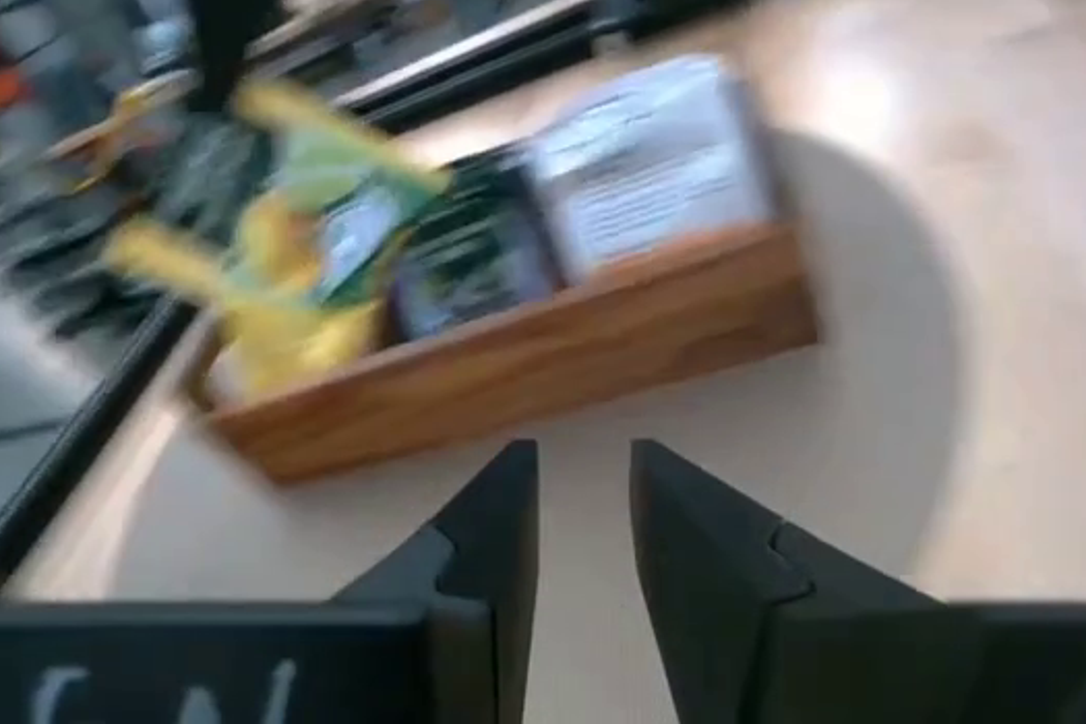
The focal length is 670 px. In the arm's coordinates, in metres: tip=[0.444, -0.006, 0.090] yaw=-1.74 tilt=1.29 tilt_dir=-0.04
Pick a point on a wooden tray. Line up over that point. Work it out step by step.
Wooden tray: pixel (706, 309)
Going straight down, the gripper lands at: (722, 712)
Offset right in the picture: about 0.029 m, after correcting for the viewing angle (in raw pixels, the point is left of the landing spot)
Offset up in the picture: about 0.104 m
Picture right, in the arm's axes = (cos(yaw), sin(yaw)) = (cos(-1.74), sin(-1.74)) = (-0.168, -0.986)
Picture up, in the arm's axes = (-sin(yaw), cos(yaw)) = (0.986, -0.168)
Move = offset right * picture right + offset up * picture up = 0.029 * (-0.168, -0.986) + 0.104 * (0.986, -0.168) = (0.098, -0.046) m
New position = tip + move = (0.444, -0.006) + (0.098, -0.046) = (0.542, -0.052) m
Length of the move = sqrt(0.098^2 + (-0.046)^2) = 0.108 m
Already lined up (within 0.02 m)? 0.108 >= 0.02, so no
